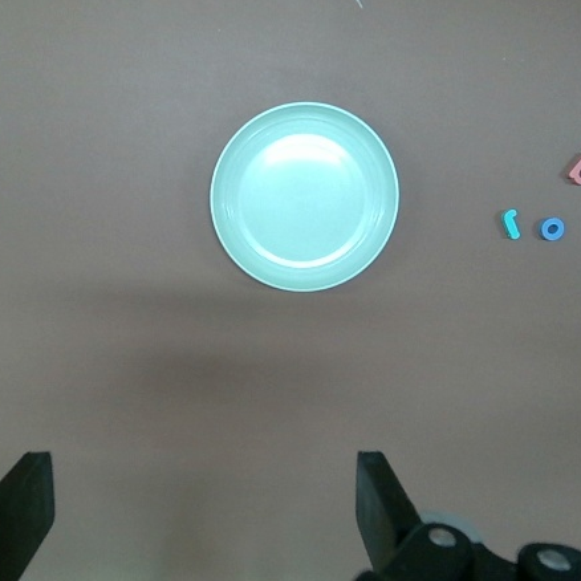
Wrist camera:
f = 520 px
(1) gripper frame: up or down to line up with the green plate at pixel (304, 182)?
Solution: Up.
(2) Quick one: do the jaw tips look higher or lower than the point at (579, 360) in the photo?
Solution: Lower.
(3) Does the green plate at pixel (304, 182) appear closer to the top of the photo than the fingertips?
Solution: Yes.
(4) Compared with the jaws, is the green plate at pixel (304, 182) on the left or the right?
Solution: Right.
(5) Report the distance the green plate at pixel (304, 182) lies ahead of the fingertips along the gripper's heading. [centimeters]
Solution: 40.4 cm.
